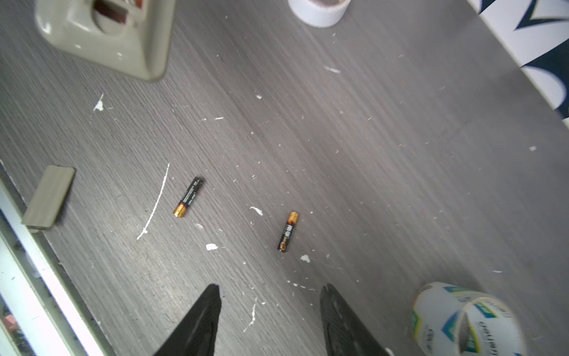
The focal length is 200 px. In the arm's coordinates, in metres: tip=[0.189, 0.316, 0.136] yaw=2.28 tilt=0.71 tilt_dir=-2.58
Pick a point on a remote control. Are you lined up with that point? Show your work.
Remote control: pixel (105, 36)
Going straight down, the gripper lands at: (254, 258)
Error right in the image ≈ -0.076 m
Error up in the image ≈ 0.106 m
Image right, in the arm's axes = (cos(yaw), sin(yaw)) = (cos(2.28), sin(2.28)) = (-0.651, 0.759)
Image up, in the arm's axes = (-sin(yaw), cos(yaw)) = (-0.759, -0.651)
Move = error right × image right + error up × image up = -0.076 × (-0.651, 0.759) + 0.106 × (-0.759, -0.651) = (-0.031, -0.127) m
Goal = tip + move = (0.189, 0.316) + (-0.031, -0.127) = (0.158, 0.189) m
Length of the move = √((-0.031)² + (-0.127)²) = 0.131 m
Lined up (within 0.02 m)? 0.131 ≥ 0.02, so no
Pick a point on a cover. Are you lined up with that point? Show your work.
Cover: pixel (49, 197)
Going straight down, the gripper lands at: (254, 258)
Error right in the image ≈ -0.201 m
Error up in the image ≈ 0.058 m
Image right, in the arm's axes = (cos(yaw), sin(yaw)) = (cos(2.28), sin(2.28)) = (-0.651, 0.759)
Image up, in the arm's axes = (-sin(yaw), cos(yaw)) = (-0.759, -0.651)
Move = error right × image right + error up × image up = -0.201 × (-0.651, 0.759) + 0.058 × (-0.759, -0.651) = (0.087, -0.190) m
Goal = tip + move = (0.189, 0.316) + (0.087, -0.190) = (0.276, 0.126) m
Length of the move = √(0.087² + (-0.190)²) = 0.209 m
Lined up (within 0.02 m)? 0.209 ≥ 0.02, so no
